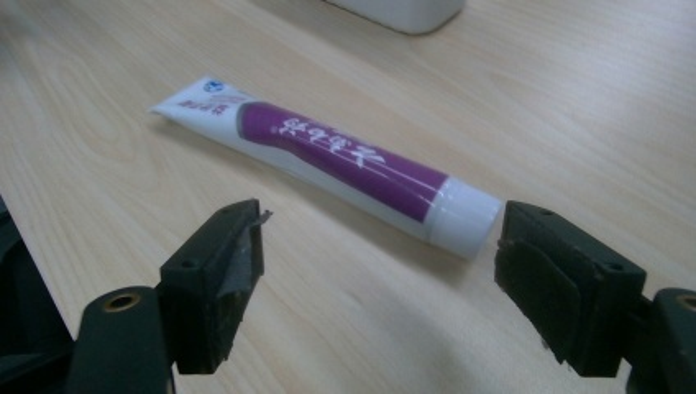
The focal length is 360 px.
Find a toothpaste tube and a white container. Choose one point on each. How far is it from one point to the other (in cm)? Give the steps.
Toothpaste tube: at (419, 199), depth ≈ 13.9 cm
White container: at (414, 17), depth ≈ 23.7 cm
Offset across the image ≈ 12.2 cm
Depth offset = 23.7 - 13.9 = 9.8 cm
Straight-line distance = √(offset across the image² + depth offset²) = √(12.2² + 9.8²) = 15.6 cm
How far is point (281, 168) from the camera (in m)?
0.18
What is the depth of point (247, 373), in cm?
13.9
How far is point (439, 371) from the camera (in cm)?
13.5
